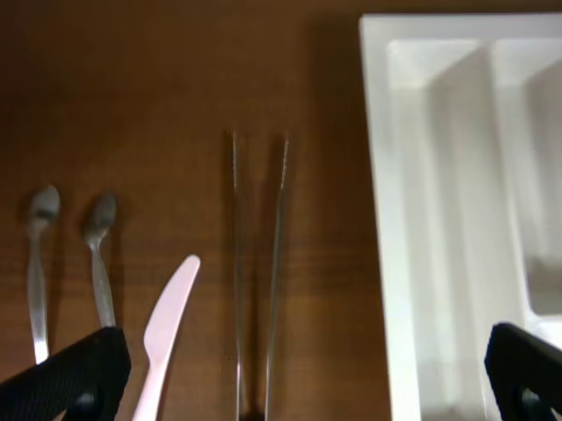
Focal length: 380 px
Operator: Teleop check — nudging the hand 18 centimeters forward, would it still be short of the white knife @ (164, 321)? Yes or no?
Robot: No.
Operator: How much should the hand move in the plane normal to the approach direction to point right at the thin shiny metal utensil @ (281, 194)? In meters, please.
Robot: Move 0.022 meters to the left and 0.048 meters down.
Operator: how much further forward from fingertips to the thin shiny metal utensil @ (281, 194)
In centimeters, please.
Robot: 20.4 centimeters or so.
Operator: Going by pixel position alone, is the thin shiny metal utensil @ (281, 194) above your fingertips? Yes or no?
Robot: Yes.
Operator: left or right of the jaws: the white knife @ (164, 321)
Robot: It's left for the white knife @ (164, 321).
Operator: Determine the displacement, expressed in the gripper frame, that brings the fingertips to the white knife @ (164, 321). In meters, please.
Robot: Measured from the fingertips in the tool frame, the white knife @ (164, 321) lies 0.107 meters to the left, 0.123 meters down and 0.144 meters forward.
